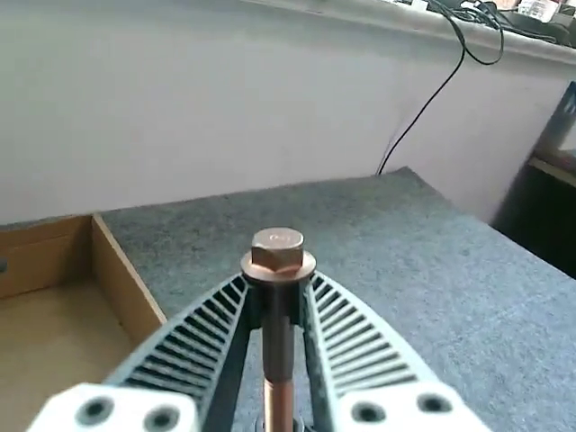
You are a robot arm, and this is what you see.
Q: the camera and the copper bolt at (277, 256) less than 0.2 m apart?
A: Yes.
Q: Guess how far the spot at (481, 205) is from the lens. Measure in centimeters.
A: Roughly 103.7 cm.
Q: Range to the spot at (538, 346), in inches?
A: Roughly 16.4 in.
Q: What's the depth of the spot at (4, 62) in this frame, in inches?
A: Roughly 12.6 in.
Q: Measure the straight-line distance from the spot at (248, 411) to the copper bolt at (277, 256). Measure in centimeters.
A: Roughly 21.3 cm.
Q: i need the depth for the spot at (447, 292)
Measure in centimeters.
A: Roughly 46.1 cm.
